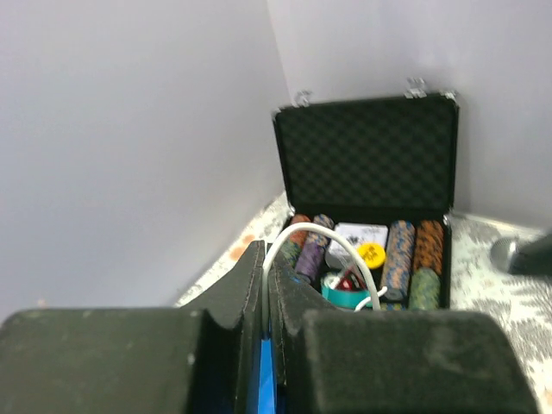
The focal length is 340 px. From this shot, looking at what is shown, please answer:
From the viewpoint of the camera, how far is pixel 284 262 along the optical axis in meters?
0.115

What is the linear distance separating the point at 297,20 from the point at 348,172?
302 millimetres

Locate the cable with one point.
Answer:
(301,227)

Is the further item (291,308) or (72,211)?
(72,211)

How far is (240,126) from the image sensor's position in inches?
26.81

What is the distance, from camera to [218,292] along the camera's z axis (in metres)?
0.089

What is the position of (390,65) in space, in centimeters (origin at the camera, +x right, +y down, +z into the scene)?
(20.0, -23.9, 55.4)

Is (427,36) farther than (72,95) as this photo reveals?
Yes

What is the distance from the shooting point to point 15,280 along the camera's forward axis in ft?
1.446

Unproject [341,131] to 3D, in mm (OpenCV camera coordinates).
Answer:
(122, -133, 573)

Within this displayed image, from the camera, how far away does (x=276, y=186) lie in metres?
0.818

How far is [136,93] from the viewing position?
19.93 inches

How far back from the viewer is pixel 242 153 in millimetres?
706

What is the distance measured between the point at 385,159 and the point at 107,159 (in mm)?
442

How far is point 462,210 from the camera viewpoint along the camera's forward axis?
0.645m

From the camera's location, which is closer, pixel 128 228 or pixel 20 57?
pixel 20 57

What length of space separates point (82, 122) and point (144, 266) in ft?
0.843

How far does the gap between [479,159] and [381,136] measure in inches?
6.73
